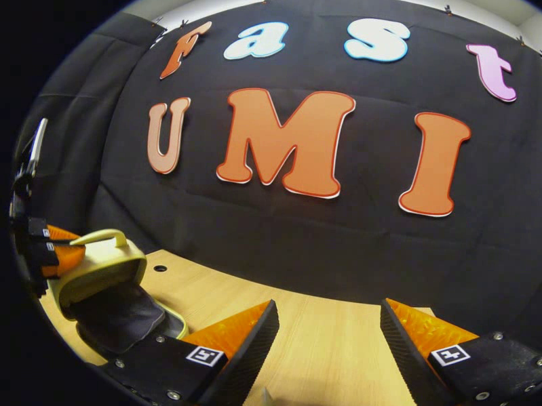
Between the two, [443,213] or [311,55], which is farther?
[311,55]

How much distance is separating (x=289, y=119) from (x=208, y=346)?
545 mm

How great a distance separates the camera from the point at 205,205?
26.88 inches

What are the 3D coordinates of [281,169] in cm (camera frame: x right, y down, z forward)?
(2.6, -9.6, 55.3)

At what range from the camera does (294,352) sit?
0.383 m

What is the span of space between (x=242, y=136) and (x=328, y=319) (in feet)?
2.044

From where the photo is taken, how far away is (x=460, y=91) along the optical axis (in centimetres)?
32.3

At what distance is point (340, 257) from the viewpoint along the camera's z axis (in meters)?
0.546

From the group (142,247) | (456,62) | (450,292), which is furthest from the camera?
(142,247)

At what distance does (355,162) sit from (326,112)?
0.525 feet

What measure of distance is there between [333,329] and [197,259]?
1.778 feet

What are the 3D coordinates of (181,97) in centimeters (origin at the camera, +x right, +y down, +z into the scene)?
(-35.1, -41.6, 65.4)

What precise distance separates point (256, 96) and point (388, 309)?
2.018 feet

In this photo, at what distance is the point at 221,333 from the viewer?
101 millimetres

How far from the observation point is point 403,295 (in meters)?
0.496

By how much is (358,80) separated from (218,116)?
0.411 m

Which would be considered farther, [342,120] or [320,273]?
[320,273]

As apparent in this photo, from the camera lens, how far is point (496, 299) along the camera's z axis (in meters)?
0.347

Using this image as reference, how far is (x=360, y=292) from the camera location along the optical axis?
1.802ft

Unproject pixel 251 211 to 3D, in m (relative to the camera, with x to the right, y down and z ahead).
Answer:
(-0.057, 0.028, 0.619)

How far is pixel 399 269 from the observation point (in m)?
0.486

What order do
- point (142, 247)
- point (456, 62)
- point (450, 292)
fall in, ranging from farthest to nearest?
point (142, 247) → point (450, 292) → point (456, 62)

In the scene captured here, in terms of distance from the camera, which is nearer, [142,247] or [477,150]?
[477,150]
